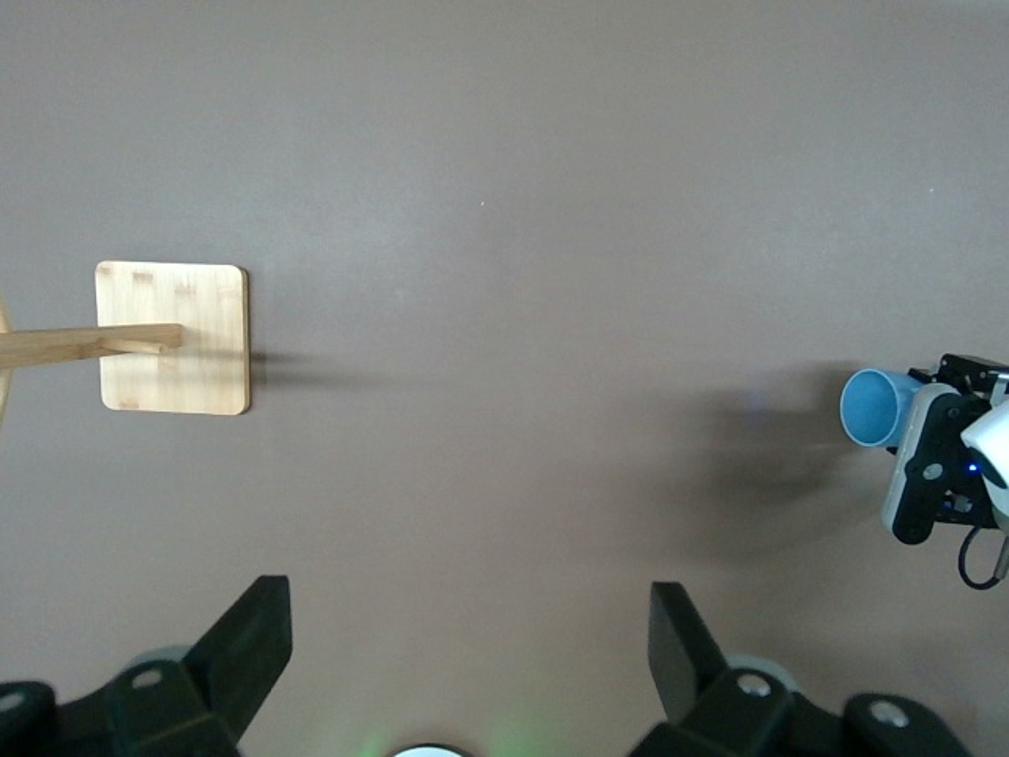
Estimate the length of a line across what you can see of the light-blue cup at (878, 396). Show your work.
Physical size ≈ 6.4 cm
Opposite edges: (860, 443), (889, 371)
Size in the image = √((889 − 860)² + (443 − 371)²) = 78 px
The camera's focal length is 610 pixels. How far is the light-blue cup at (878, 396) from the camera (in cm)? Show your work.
Distance = focal length × physical size ÷ size in the image = 610 × 6.4 ÷ 78 = 50.1 cm
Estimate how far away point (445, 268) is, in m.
0.64
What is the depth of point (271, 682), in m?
0.14
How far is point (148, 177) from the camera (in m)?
0.64
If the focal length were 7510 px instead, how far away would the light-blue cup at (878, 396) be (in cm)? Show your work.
Distance = focal length × physical size ÷ size in the image = 7510 × 6.4 ÷ 78 = 616.2 cm
